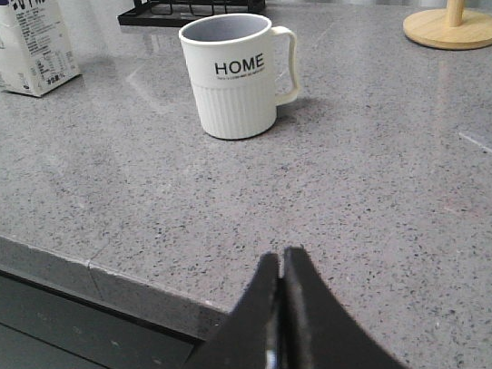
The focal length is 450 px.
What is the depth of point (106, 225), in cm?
33.9
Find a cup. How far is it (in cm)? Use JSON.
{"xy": [229, 47], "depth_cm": 36.6}
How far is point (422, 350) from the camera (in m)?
0.237
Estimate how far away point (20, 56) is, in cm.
50.5
